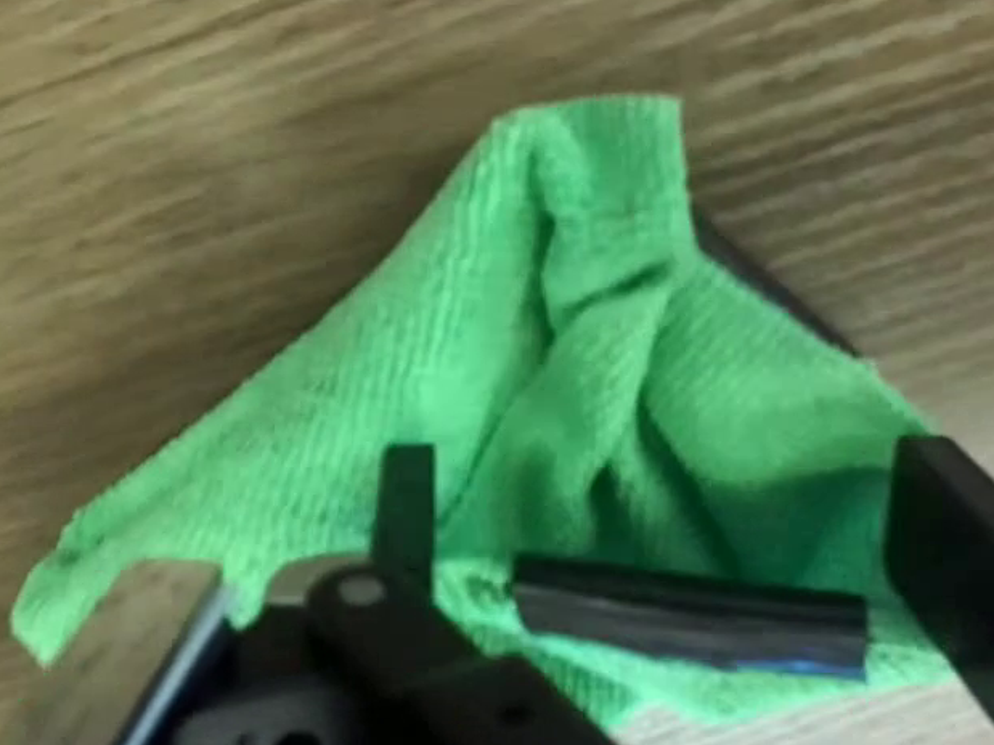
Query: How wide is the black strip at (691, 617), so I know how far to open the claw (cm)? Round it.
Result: 1 cm.
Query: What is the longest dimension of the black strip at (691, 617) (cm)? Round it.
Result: 5 cm.
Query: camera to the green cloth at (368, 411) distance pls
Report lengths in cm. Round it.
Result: 17 cm.
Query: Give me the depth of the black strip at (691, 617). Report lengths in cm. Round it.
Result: 15 cm.
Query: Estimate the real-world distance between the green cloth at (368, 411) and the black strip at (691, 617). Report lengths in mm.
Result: 52 mm.
